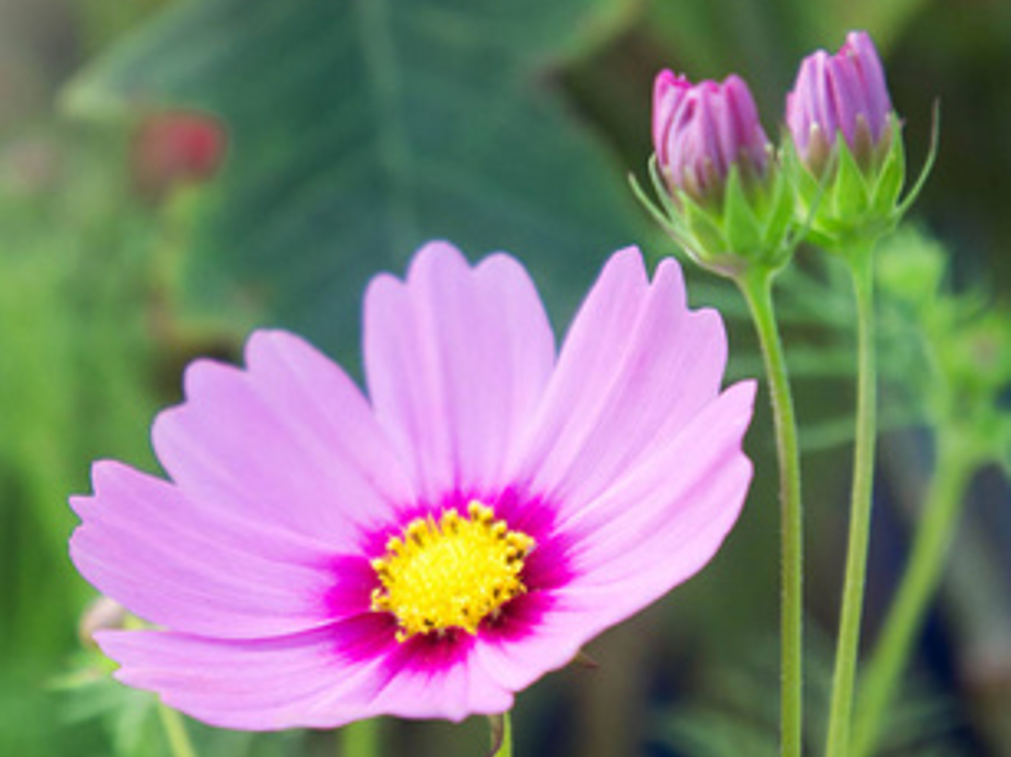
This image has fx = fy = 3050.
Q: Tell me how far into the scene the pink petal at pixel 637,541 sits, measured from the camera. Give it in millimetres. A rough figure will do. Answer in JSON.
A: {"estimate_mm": 285}
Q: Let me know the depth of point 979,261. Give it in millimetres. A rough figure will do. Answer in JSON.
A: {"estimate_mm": 752}
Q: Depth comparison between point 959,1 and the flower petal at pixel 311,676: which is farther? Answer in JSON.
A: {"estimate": "point 959,1"}
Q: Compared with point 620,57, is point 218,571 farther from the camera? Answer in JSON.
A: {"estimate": false}
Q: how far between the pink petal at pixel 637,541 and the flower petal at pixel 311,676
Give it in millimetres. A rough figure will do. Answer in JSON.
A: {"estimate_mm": 36}
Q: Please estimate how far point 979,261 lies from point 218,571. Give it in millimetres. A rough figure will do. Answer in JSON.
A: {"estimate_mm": 485}
